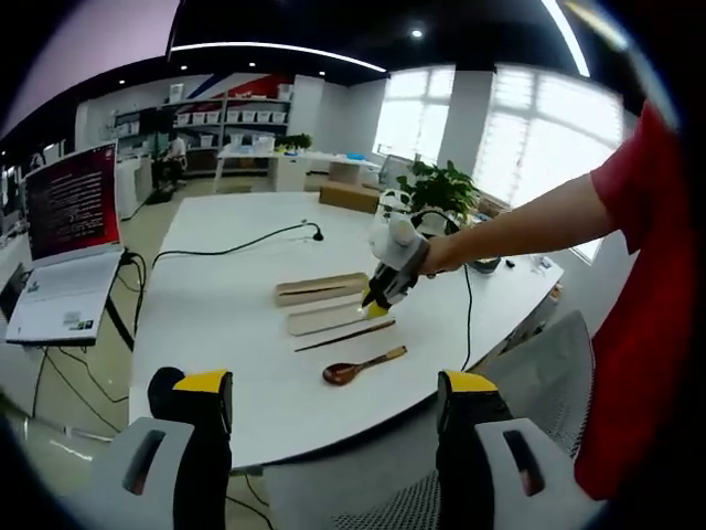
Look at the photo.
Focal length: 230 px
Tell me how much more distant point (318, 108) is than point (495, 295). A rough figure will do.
4.3 m
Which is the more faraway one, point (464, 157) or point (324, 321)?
point (464, 157)
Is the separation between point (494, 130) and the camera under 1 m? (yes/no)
no
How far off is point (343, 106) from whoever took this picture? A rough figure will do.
5.2 m
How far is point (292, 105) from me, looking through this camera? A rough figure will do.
4.7 m
